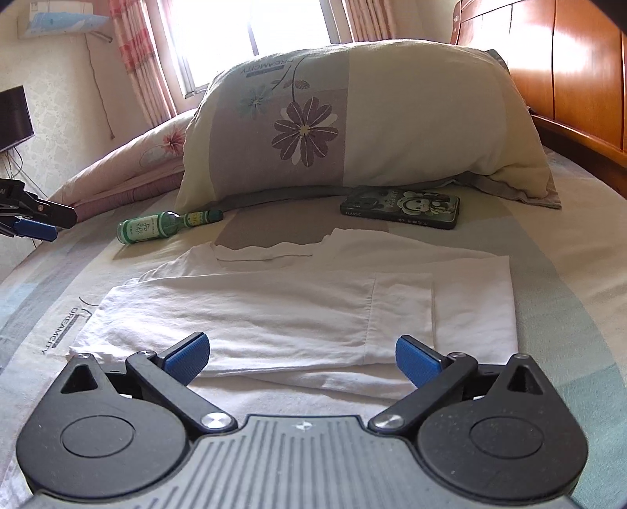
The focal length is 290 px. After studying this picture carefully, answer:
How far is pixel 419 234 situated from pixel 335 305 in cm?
15.2

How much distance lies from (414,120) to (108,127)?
109.63 inches

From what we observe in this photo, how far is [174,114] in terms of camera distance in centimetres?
208.9

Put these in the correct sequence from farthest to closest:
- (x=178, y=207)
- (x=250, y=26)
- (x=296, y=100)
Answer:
(x=250, y=26), (x=178, y=207), (x=296, y=100)

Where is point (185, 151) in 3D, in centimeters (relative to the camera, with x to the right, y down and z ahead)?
(-24.2, -24.2, 53.2)

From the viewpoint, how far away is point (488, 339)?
6.92 inches

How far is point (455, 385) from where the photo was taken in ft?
0.230

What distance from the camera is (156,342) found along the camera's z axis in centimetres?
25.5

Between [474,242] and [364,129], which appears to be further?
[364,129]

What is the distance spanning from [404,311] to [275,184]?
0.333 meters

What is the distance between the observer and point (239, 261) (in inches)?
13.97

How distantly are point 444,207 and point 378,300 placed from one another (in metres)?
0.193

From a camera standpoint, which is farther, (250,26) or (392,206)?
(250,26)

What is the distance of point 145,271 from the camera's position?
0.420 metres

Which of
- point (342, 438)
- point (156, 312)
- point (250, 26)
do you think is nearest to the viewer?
point (342, 438)

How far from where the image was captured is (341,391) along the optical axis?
181 mm

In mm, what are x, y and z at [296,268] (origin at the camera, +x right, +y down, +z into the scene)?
(-8, -1, 311)

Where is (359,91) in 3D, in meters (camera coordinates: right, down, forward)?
(0.085, -0.266, 0.373)

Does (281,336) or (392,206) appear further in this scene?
(392,206)

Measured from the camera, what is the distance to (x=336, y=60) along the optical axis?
15.52 inches

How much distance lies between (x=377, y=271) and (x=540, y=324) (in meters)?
0.161

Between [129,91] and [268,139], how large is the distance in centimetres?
263.3

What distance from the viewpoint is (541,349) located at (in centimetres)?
15.8
